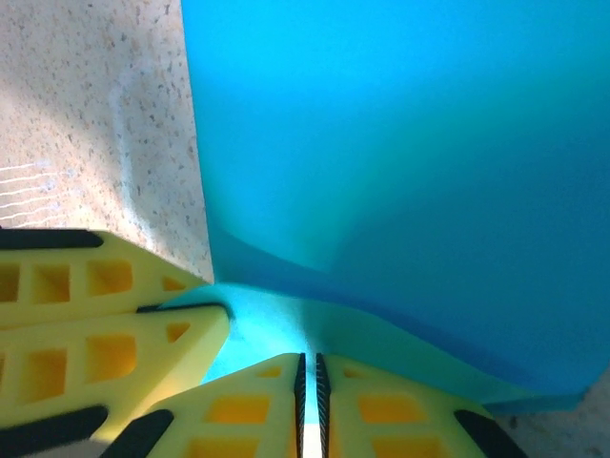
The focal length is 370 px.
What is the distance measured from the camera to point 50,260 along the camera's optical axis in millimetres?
89

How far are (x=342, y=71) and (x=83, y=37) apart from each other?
0.127 metres

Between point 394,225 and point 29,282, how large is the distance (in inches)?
3.20

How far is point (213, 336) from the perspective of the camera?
97 millimetres

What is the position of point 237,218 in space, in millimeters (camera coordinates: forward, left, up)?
(101, 19, 4)

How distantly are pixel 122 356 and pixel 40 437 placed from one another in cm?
2.2

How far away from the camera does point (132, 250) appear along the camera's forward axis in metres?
0.099

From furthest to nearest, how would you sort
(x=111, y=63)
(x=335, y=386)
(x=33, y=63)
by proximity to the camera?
(x=33, y=63) → (x=111, y=63) → (x=335, y=386)

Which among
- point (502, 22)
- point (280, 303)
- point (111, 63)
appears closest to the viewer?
point (502, 22)

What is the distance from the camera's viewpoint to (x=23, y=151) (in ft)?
0.881

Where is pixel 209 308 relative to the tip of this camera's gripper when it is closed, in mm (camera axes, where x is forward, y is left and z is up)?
(4, 27, 15)

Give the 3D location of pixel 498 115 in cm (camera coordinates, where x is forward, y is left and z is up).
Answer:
(5.1, -2.6, 1.6)

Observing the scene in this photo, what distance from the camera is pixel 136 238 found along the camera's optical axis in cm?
16.3

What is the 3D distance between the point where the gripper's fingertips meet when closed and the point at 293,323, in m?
0.013

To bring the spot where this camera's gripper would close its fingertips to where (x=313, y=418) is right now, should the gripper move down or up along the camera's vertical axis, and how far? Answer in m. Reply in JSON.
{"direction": "down", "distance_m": 0.017}

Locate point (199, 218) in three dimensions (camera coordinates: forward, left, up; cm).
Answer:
(11.9, 3.4, 0.5)

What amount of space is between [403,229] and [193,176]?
7.2cm

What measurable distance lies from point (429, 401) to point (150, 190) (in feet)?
0.386

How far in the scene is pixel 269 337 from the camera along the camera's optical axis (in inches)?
4.07

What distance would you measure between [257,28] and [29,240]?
0.073m

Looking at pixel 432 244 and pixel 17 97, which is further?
pixel 17 97

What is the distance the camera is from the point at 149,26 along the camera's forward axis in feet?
0.351

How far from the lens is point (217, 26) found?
0.276 ft

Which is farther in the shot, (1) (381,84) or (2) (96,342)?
(2) (96,342)

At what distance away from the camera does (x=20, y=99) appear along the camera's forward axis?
0.230 meters

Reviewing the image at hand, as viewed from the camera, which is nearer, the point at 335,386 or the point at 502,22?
the point at 502,22

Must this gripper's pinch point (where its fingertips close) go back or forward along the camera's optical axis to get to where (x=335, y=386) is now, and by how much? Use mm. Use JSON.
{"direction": "back", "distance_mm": 23}
